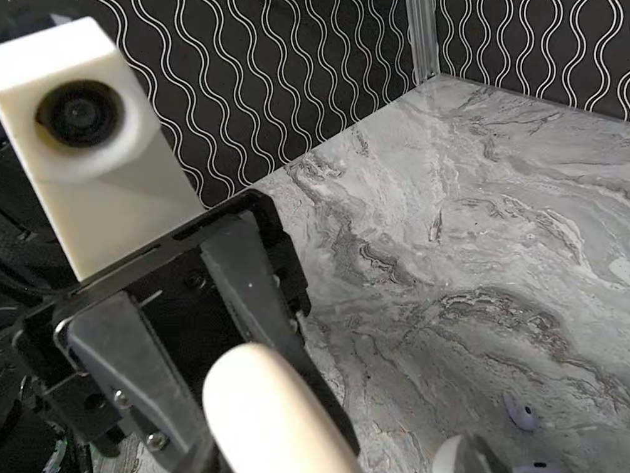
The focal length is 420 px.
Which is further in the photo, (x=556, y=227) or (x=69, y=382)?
(x=556, y=227)

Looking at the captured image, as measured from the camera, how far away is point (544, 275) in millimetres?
400

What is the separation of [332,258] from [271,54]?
0.354 meters

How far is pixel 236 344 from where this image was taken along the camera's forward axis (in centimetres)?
17.7

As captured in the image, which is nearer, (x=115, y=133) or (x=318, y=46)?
(x=115, y=133)

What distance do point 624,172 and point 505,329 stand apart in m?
0.258

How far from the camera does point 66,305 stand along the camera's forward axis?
0.145m

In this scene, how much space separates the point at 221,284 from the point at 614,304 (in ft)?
1.210

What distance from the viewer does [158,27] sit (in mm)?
574

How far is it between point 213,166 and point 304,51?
236 millimetres

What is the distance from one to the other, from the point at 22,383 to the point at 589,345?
1.502ft

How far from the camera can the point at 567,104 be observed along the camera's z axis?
0.628m

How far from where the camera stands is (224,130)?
684 mm

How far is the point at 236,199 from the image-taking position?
7.07 inches

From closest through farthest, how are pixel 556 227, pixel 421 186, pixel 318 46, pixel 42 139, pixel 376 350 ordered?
pixel 42 139 < pixel 376 350 < pixel 556 227 < pixel 421 186 < pixel 318 46

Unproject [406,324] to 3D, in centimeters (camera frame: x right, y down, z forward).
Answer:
(8.9, 7.9, 40.5)

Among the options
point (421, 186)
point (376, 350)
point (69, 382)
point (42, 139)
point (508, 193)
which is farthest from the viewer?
point (421, 186)

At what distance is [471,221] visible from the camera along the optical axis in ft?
1.579

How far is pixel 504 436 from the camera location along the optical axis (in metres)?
0.313

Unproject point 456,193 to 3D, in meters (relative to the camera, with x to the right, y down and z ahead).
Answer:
(0.181, -0.052, 0.522)

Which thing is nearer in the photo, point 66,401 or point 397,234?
point 66,401

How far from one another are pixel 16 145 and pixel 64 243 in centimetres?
4.5

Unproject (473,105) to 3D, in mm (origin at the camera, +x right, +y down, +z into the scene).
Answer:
(260, -200, 664)
